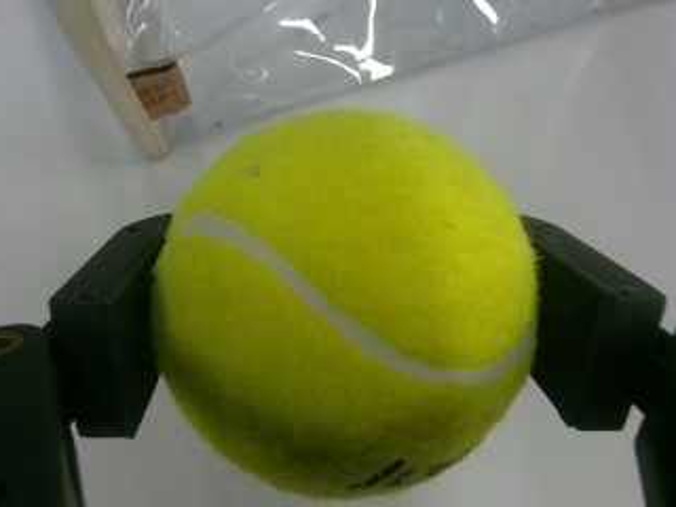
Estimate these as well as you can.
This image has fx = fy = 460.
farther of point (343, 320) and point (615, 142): point (615, 142)
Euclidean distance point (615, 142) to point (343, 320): 19.3 centimeters
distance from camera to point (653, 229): 20.6 centimeters
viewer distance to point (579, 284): 8.0 centimeters
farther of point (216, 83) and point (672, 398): point (216, 83)
